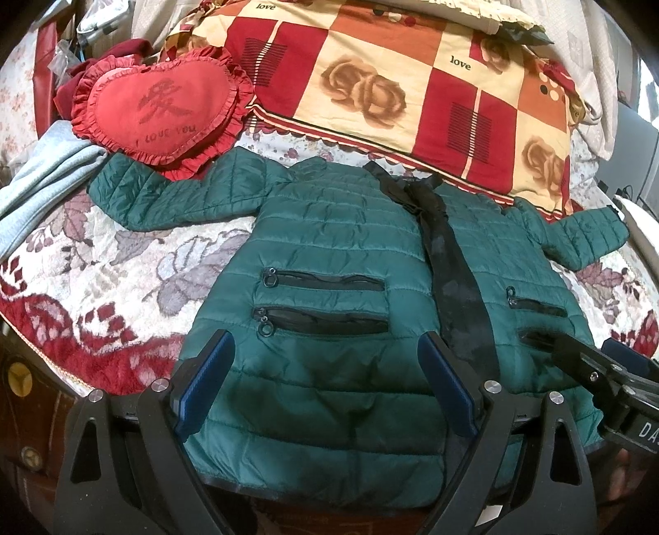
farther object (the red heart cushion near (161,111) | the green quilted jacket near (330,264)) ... the red heart cushion
